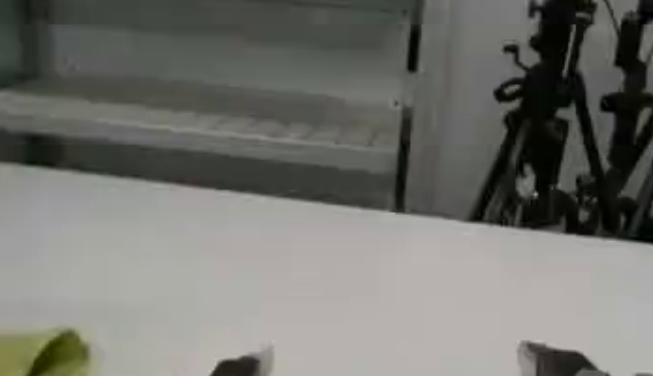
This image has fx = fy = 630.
> Depth reading at point (606, 322) (m)?
0.44
> Give an estimate of the distance between point (132, 136) and point (185, 160). Report lengths in m.
0.35
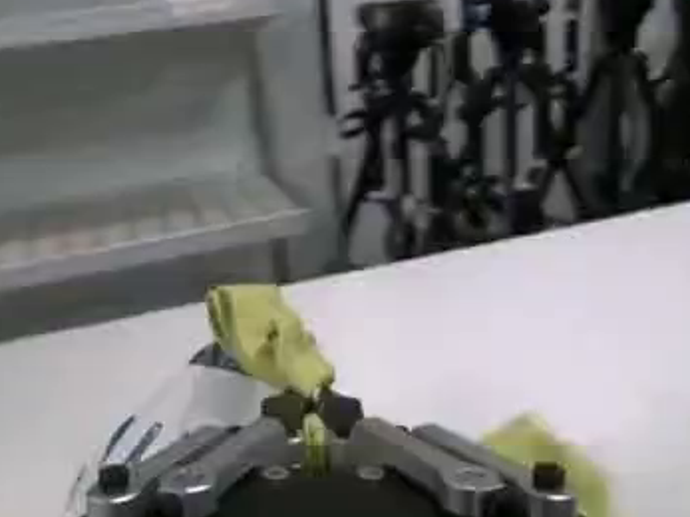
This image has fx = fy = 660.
> Depth reading at point (162, 44) (m)?
1.32
> Give an estimate of the distance between point (66, 205) and point (476, 16). Report lengths in m.
0.89
